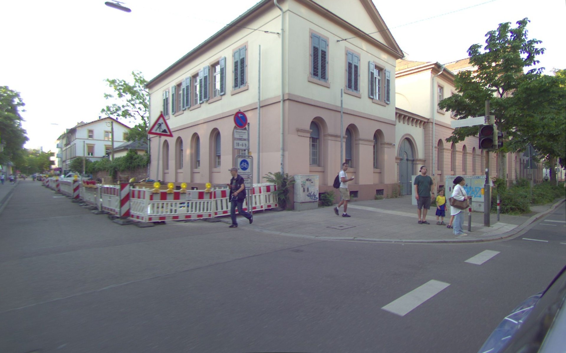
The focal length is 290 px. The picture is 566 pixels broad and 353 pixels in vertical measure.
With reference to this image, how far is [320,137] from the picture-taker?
13.9m

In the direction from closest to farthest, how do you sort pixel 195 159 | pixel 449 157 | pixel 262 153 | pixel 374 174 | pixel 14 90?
pixel 262 153 < pixel 374 174 < pixel 195 159 < pixel 449 157 < pixel 14 90

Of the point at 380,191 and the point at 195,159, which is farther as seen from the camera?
the point at 195,159

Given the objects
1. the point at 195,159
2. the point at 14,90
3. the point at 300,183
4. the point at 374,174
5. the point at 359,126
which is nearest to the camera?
the point at 300,183

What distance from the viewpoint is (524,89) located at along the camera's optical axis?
1235 cm

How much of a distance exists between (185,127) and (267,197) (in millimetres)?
9346

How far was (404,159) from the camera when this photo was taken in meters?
20.3

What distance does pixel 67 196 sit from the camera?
20.6 metres

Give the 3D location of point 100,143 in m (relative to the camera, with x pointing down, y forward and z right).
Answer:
(-6.06, 62.12, -37.83)

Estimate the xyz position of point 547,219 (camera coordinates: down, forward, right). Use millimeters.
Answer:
(1676, 11076, 10150)

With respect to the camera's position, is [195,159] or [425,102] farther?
[425,102]

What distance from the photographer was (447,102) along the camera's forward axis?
45.5 feet

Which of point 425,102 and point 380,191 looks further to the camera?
point 425,102

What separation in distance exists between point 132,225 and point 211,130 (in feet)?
29.4

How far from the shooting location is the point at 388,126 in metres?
17.4

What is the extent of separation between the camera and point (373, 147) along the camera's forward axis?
641 inches

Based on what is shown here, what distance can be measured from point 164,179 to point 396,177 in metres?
16.8

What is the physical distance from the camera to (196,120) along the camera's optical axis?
59.0 feet

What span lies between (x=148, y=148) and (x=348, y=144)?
56.0ft

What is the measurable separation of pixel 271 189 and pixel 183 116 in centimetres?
1078

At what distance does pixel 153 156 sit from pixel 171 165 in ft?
12.8

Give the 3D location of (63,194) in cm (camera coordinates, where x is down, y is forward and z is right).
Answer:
(155, 2212, -1631)

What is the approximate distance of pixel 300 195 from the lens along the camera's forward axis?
11802mm
